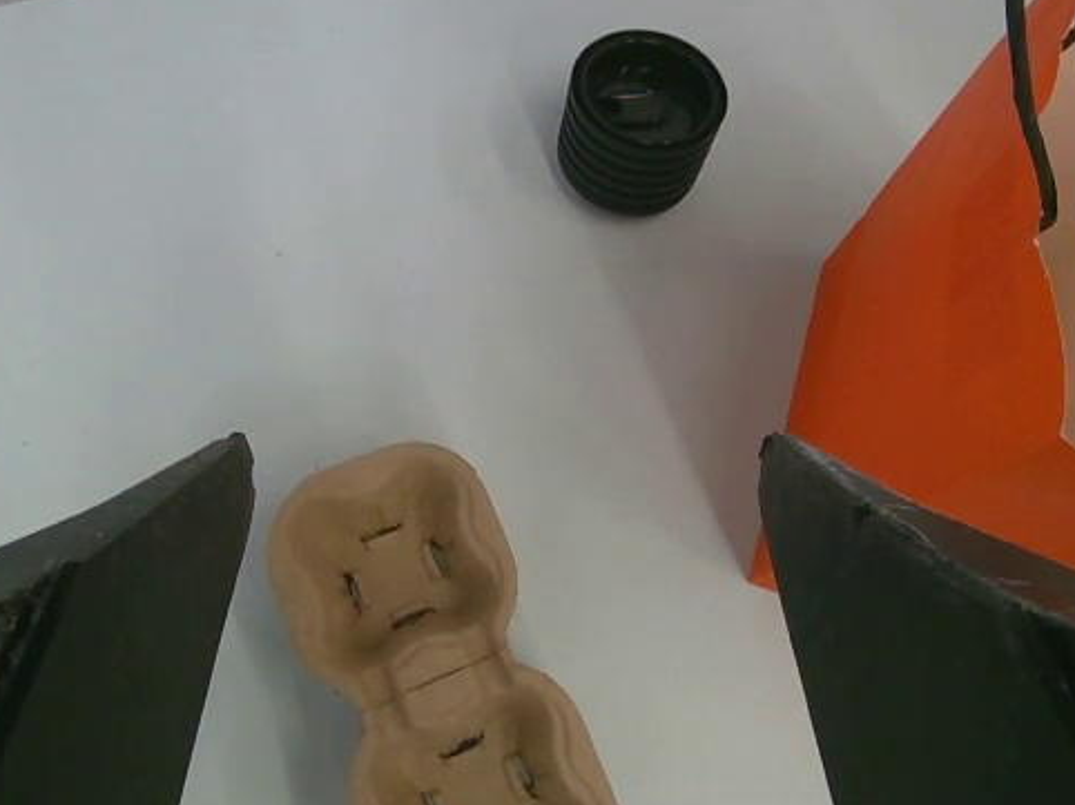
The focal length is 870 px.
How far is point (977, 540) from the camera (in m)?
0.099
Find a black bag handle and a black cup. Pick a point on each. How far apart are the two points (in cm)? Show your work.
Black bag handle: pixel (1047, 168), depth ≈ 25.9 cm
Black cup: pixel (645, 110), depth ≈ 51.0 cm
Difference in the image plane ≈ 11.9 cm
Depth difference = 51.0 - 25.9 = 25.1 cm
Distance = √(difference in the image plane² + depth difference²) = √(11.9² + 25.1²) = 27.8 cm
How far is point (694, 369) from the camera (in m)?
0.510
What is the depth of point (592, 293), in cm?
52.4
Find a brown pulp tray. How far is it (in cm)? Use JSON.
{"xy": [476, 779], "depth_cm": 39.9}
